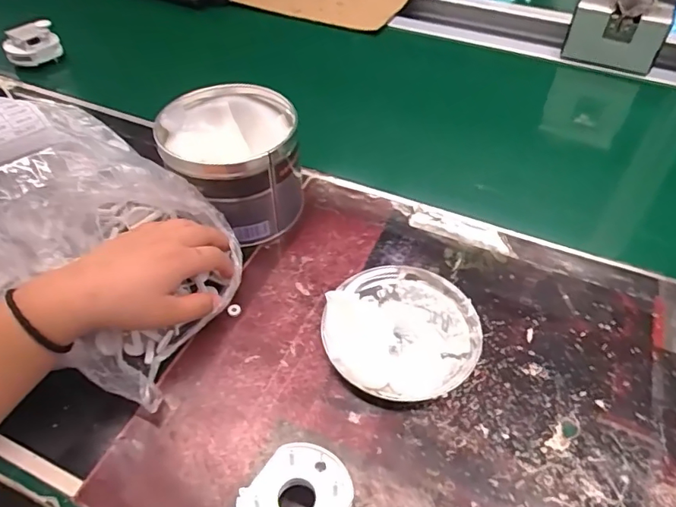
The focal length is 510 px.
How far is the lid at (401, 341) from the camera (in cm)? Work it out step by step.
Edges: (320, 334), (483, 334)
Actual size ≈ 13.6 cm
Size in the image = 483 − 320 = 163 px
Distance from the camera = focal length × actual size ÷ size in the image = 510 × 13.6 ÷ 163 = 42.6 cm
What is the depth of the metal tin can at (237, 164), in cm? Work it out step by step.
Edges: (243, 83), (243, 246)
Actual size ≈ 16.0 cm
Size in the image = 246 − 83 = 163 px
Distance from the camera = focal length × actual size ÷ size in the image = 510 × 16.0 ÷ 163 = 50.1 cm
